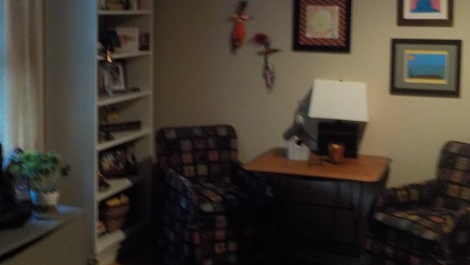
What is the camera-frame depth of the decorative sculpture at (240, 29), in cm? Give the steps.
Edge pixels: (238, 1), (239, 48)
Physical size across the line of sight ≈ 34.8 cm
Apparent size = √((239 - 238)² + (48 - 1)²) = 47 px
Focal length ≈ 710 px
Distance from the camera = focal length × physical size / apparent size = 710 × 34.8 / 47 = 525.7 cm
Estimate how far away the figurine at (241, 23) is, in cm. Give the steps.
Edge pixels: (239, 1), (240, 48)
Physical size across the line of sight ≈ 34.8 cm
Apparent size = √((240 - 239)² + (48 - 1)²) = 47 px
Distance from the camera = focal length × physical size / apparent size = 710 × 34.8 / 47 = 525.7 cm
